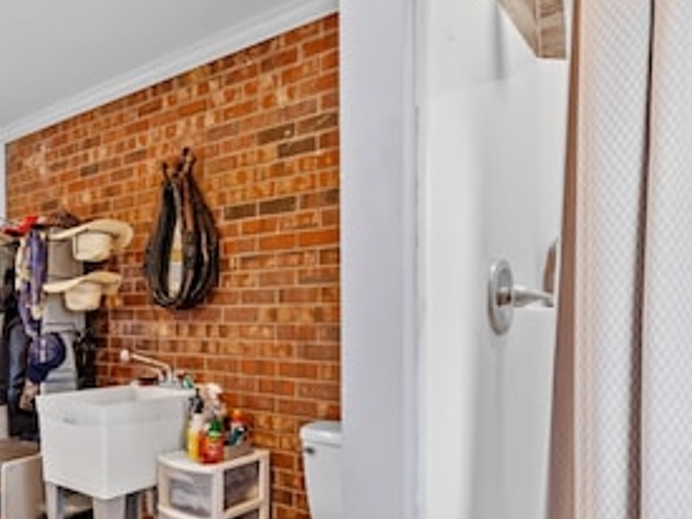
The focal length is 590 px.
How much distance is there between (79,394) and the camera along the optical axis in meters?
2.48

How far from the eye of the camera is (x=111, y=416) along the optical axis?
6.77 ft

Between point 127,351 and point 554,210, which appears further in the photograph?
point 127,351

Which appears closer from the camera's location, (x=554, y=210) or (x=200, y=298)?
(x=554, y=210)

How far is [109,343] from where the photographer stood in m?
2.95

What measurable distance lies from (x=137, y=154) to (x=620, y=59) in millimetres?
2507

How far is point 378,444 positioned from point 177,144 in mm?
2174

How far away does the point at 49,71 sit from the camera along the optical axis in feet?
9.34

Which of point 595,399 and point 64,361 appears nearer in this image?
point 595,399

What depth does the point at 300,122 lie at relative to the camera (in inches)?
93.5

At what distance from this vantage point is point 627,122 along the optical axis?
2.75ft

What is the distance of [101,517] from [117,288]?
121 cm

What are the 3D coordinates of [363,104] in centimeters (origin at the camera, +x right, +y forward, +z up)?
(2, 98, 24)

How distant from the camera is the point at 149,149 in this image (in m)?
2.86

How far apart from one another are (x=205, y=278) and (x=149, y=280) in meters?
0.33

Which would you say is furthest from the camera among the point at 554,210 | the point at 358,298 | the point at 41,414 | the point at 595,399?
the point at 41,414

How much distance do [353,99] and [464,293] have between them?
0.38 meters

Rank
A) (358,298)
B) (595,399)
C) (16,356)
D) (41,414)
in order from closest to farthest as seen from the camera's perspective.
(595,399) → (358,298) → (41,414) → (16,356)

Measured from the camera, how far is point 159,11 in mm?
2380

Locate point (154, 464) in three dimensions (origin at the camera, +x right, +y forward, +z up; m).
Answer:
(-0.77, 2.21, -0.82)

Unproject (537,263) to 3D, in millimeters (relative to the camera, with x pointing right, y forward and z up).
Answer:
(449, 1484, -21)

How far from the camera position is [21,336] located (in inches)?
109

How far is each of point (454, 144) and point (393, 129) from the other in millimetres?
145
